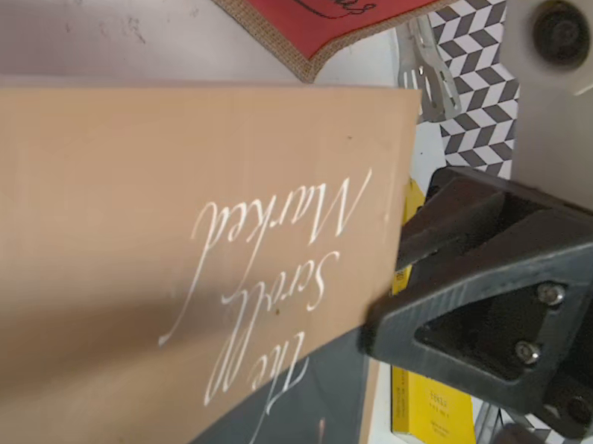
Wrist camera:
1. what is distance between pixel (353, 352) and pixel (287, 274)
I need it in centimeters. Answer in JSON.
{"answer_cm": 5.0}
2. In three-dimensional space, how far apart are pixel (327, 417) and pixel (35, 121)? I need it in centimeters. Answer in JSON.
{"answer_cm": 12.3}
3. What's the distance between pixel (290, 181) and pixel (118, 417)? I need it in centimeters. Answer in JSON.
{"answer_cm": 5.5}
4. Which is closer to where the photo was taken from, pixel (287, 274) or pixel (327, 417)? Answer in JSON.
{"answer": "pixel (287, 274)"}
5. Identify the one closer to the camera: pixel (35, 121) or pixel (290, 181). Answer in JSON.
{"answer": "pixel (35, 121)"}
